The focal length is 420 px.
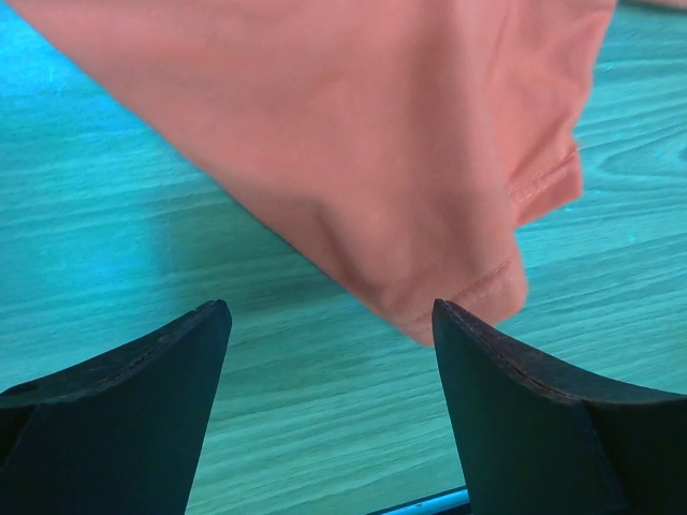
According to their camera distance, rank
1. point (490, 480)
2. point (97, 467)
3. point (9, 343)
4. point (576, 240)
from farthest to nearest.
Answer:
point (576, 240) > point (9, 343) > point (490, 480) > point (97, 467)

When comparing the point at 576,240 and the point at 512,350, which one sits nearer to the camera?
the point at 512,350

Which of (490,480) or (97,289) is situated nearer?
(490,480)

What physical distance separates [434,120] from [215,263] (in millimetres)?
102

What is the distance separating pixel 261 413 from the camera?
0.195 metres

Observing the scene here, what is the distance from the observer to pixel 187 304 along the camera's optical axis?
0.167m

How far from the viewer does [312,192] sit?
16.2 cm

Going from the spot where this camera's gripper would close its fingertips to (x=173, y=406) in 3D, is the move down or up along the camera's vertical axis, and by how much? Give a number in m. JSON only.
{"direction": "down", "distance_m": 0.019}

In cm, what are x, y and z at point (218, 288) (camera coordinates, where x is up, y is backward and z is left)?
(-1.0, -16.7, 5.1)

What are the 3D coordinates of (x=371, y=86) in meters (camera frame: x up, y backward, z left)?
(0.065, -0.153, -0.009)

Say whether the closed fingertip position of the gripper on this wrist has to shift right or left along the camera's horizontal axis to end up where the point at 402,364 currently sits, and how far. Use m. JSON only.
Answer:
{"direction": "right", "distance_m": 0.033}

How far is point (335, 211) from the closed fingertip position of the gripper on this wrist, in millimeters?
41

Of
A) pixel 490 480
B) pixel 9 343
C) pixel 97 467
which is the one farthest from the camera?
pixel 9 343

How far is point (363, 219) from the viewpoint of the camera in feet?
0.562

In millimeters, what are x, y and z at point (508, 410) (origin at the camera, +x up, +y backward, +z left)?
(-29, -82, -32)

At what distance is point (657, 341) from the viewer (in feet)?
0.803

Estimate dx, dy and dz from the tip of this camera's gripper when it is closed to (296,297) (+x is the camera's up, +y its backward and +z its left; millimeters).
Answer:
(2, -28, 15)

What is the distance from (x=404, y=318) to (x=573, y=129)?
4.35 inches

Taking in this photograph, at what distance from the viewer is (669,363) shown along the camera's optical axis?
0.255 meters

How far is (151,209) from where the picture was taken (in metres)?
0.151

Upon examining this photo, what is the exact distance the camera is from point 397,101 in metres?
0.157

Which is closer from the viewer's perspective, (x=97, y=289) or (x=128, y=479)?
(x=128, y=479)

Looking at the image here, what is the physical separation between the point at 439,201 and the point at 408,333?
2.48 inches

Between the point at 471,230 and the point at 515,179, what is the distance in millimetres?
31

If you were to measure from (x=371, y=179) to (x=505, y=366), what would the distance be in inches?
3.91

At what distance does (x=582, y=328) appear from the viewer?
0.225 metres

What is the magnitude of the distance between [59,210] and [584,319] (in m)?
0.245
